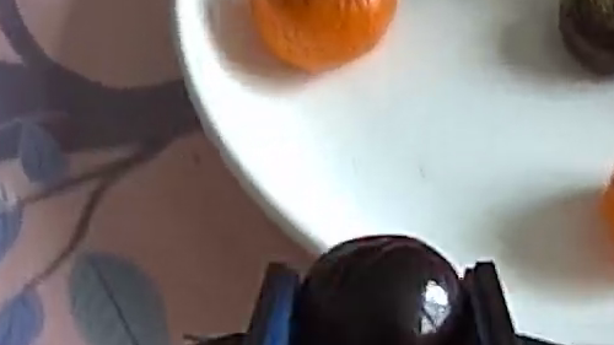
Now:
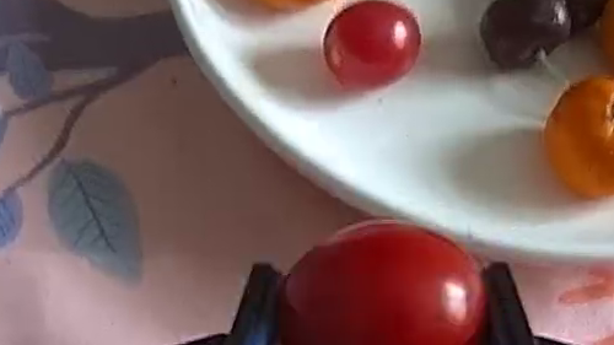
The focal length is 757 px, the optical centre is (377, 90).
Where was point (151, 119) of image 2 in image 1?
[173, 204]
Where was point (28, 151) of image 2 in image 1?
[46, 244]
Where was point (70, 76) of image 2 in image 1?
[87, 157]
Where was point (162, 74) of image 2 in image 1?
[184, 151]
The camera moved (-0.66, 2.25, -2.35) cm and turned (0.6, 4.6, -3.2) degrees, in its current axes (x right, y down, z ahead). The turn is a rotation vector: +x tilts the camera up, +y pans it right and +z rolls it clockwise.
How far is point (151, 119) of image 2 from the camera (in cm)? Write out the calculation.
Match in image 1: (173, 204)
Lens distortion: too large to triangulate
Depth by eye ≈ 23.7 cm
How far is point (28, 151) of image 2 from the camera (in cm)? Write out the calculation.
Match in image 1: (46, 244)
Lens distortion: too large to triangulate
Depth by eye ≈ 22.3 cm
